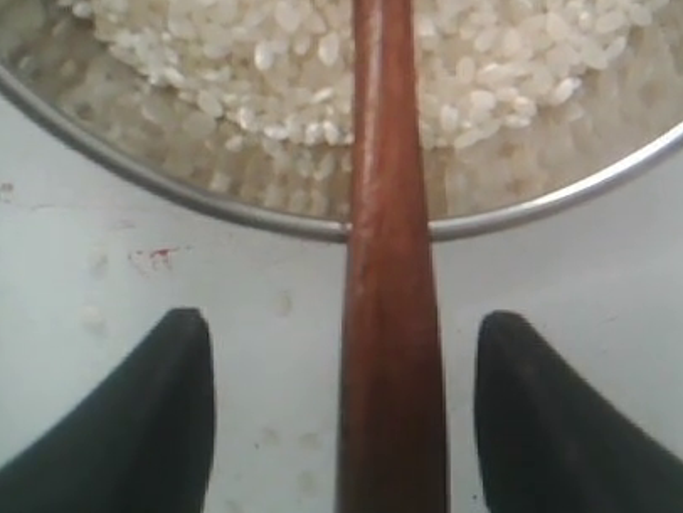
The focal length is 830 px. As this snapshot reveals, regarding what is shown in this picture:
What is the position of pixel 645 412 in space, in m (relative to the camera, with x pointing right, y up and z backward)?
(0.076, -0.039, -0.212)

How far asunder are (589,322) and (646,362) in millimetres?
19

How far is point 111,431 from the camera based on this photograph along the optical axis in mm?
88

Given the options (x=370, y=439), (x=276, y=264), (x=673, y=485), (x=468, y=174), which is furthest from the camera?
(x=276, y=264)

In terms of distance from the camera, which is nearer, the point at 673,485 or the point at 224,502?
the point at 673,485

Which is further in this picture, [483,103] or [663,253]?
[663,253]

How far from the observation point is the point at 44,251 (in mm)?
182

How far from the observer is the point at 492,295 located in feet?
0.650

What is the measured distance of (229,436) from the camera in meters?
0.199

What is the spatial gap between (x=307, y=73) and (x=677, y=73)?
0.184 feet

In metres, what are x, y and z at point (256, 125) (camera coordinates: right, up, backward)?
(-0.014, 0.021, -0.132)

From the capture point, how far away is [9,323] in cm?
18.5

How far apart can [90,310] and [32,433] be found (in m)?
0.031

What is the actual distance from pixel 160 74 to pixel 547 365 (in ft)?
0.236

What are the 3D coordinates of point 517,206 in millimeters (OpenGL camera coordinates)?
(25, 7, -117)

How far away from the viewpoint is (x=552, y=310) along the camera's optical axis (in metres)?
0.202

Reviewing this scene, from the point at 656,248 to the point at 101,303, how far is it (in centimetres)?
13.1

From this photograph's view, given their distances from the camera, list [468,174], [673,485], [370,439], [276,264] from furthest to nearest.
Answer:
[276,264] > [468,174] > [370,439] > [673,485]

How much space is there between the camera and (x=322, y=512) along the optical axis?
0.208m

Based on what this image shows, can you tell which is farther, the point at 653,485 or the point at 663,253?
the point at 663,253

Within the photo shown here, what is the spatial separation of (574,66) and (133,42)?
0.229 feet

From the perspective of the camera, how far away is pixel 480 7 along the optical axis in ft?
0.432

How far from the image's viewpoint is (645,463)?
82 mm
